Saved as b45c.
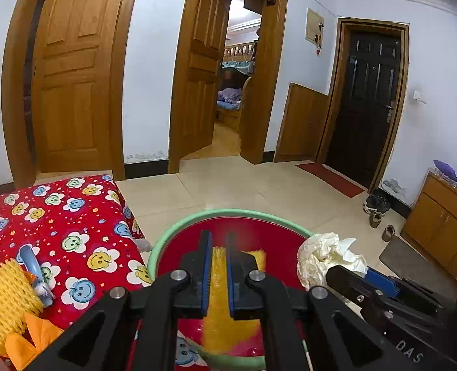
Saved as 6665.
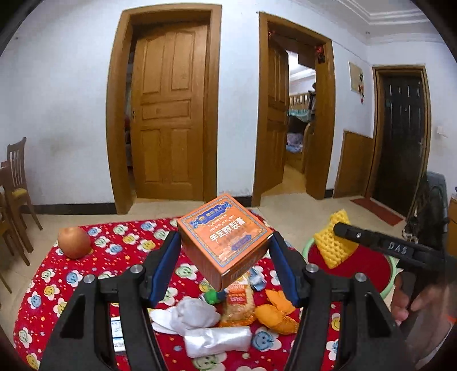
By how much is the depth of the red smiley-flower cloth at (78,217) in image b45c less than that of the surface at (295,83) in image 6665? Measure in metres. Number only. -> 3.90
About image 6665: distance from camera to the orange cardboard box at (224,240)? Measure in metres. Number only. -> 0.10
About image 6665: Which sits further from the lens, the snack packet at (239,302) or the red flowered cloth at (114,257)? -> red flowered cloth
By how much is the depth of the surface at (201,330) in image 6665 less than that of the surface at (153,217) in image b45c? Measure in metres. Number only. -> 0.94
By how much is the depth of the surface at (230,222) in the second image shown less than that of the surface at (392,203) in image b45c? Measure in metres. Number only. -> 1.49
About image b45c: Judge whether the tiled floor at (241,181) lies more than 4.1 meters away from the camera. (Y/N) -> N.
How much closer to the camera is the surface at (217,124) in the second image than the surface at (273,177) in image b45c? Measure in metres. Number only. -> 0.44
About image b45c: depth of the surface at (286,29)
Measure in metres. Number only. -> 1.44
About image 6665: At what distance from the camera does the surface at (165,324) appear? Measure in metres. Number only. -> 0.15
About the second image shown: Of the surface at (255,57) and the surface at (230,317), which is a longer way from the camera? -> surface at (255,57)
